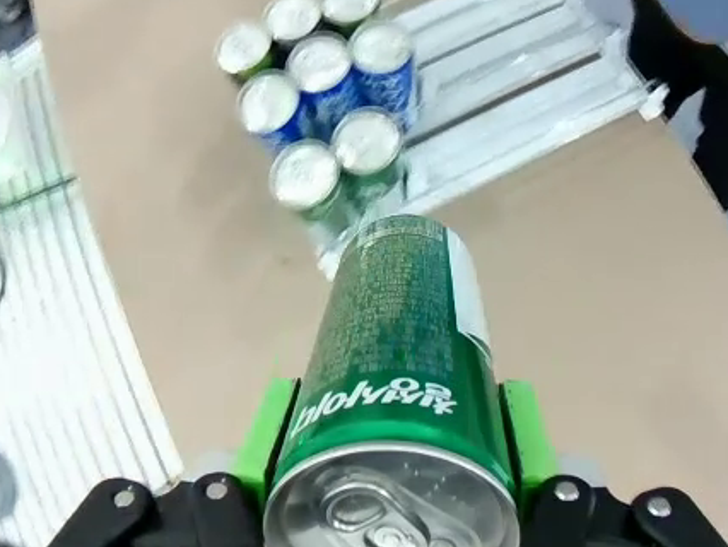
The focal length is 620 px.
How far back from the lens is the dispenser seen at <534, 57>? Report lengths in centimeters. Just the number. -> 59.3
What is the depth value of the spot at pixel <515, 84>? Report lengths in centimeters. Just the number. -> 59.0
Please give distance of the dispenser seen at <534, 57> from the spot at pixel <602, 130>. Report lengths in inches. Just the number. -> 4.1
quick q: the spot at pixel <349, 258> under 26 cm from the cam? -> yes
